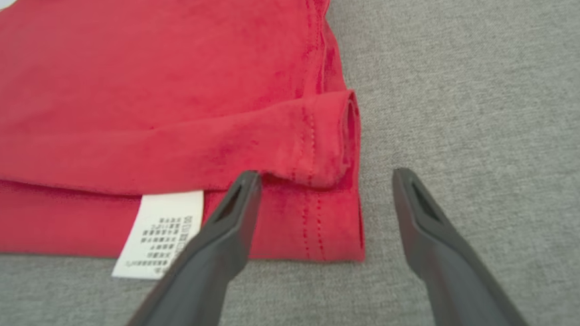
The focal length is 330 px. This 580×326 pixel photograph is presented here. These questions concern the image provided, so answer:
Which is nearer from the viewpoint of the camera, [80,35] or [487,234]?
[487,234]

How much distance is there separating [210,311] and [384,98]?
0.107 m

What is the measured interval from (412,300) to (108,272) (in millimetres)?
112

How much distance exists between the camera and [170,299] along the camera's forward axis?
0.067 metres

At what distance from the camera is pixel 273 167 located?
0.117 metres

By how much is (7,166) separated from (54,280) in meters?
0.065

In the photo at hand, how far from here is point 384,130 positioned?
131 millimetres

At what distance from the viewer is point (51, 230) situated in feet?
0.470

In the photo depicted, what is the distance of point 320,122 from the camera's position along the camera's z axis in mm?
114

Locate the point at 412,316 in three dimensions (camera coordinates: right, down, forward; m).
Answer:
(0.038, 0.047, 0.099)

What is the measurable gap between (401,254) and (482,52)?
0.100 m

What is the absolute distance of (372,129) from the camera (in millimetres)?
133

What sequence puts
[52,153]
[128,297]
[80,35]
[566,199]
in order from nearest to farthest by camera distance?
1. [566,199]
2. [128,297]
3. [52,153]
4. [80,35]

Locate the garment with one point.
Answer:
(121, 80)

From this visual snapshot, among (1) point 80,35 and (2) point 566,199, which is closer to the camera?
(2) point 566,199

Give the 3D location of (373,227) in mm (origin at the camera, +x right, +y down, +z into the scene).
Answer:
(30, 23, 114)

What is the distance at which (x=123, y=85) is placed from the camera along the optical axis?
0.586ft

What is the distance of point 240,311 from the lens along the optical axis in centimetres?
11.2
